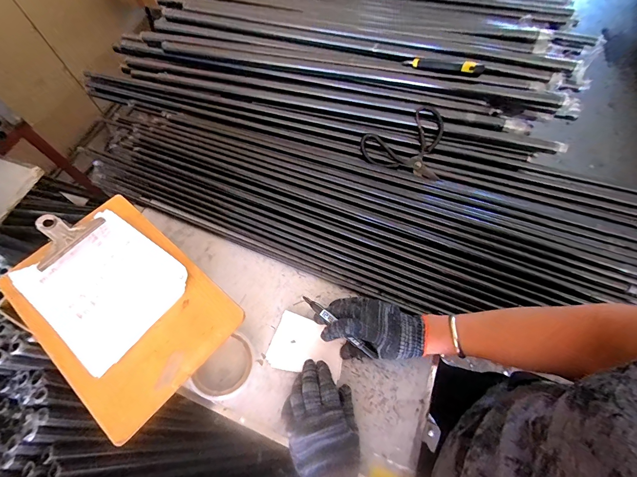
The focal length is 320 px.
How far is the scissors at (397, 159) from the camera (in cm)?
63.4
